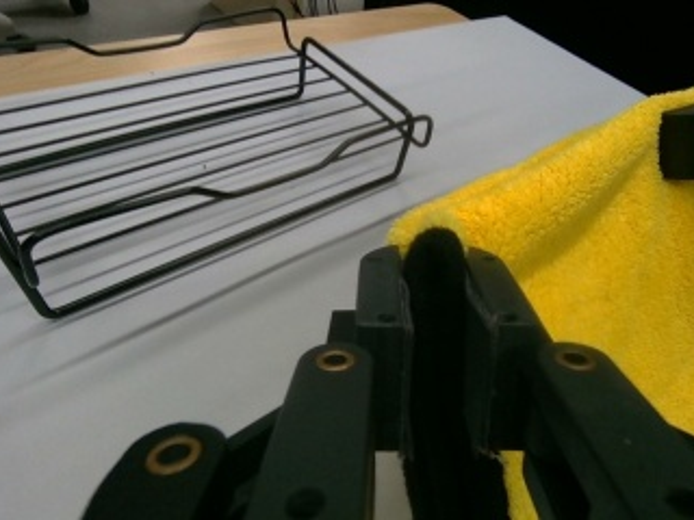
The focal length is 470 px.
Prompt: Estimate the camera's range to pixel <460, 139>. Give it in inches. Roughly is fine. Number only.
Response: 13

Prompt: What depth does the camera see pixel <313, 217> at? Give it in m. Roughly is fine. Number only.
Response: 0.26

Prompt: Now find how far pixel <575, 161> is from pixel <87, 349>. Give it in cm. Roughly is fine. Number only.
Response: 19

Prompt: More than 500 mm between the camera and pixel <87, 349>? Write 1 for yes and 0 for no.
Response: 0

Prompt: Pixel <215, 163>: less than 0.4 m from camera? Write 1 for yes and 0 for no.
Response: 1

